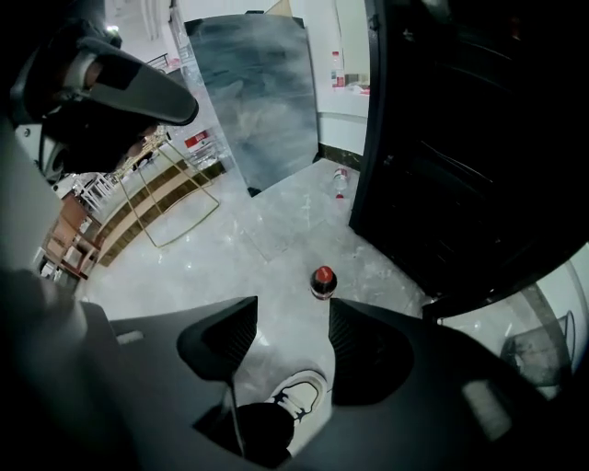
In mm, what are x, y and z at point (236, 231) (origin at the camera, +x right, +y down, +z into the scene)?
(-269, -2, 604)

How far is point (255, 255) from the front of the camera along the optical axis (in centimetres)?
51.4

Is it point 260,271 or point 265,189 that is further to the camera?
point 265,189

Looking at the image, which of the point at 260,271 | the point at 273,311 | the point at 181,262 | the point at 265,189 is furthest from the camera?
the point at 265,189

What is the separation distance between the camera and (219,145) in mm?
877

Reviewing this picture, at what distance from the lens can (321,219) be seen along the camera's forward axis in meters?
0.561

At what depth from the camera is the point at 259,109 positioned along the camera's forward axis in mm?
463

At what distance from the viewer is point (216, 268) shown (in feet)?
1.663

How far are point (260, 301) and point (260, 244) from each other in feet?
0.716

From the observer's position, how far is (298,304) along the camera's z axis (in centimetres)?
38.4

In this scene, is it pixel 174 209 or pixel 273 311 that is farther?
pixel 174 209

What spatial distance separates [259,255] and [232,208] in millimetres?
361

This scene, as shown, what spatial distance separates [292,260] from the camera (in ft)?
1.561

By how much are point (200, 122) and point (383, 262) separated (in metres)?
1.328

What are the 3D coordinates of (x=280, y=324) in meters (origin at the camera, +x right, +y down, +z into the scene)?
(-0.043, 0.269, 0.358)

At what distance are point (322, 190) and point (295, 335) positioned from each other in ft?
1.998

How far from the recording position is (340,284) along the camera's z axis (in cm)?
39.9
